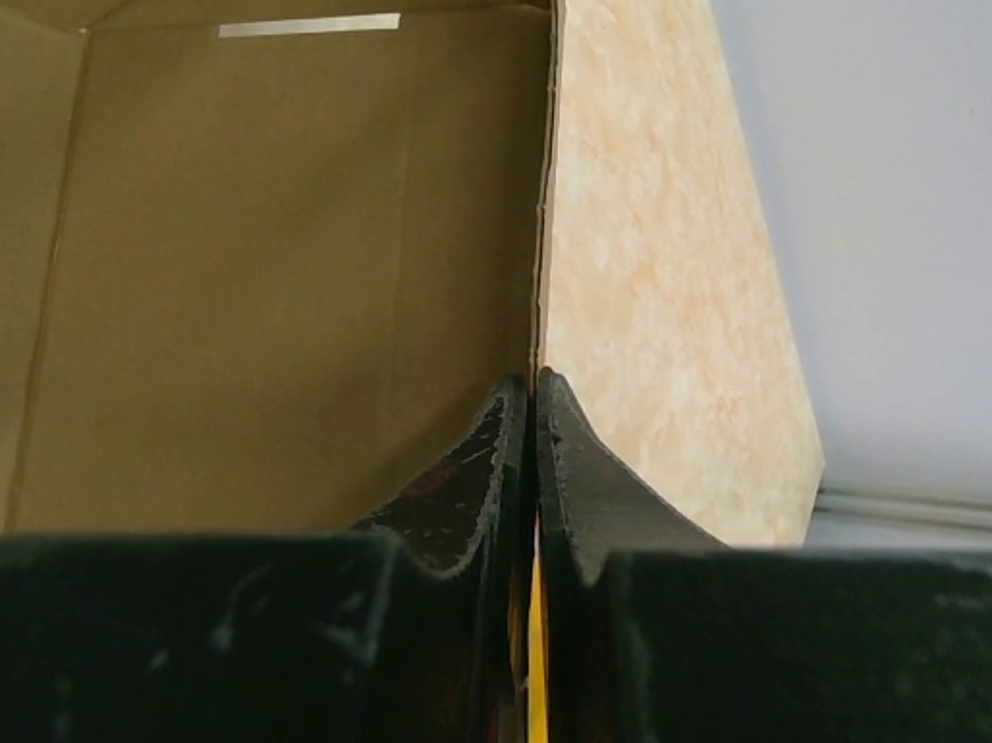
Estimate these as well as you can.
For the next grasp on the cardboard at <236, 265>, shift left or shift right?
left
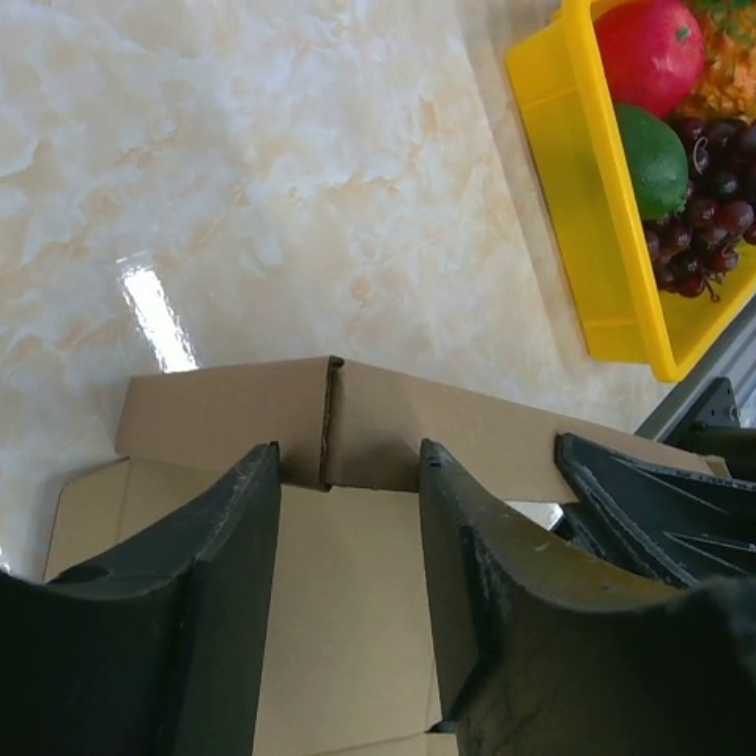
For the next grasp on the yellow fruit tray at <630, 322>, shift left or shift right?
right
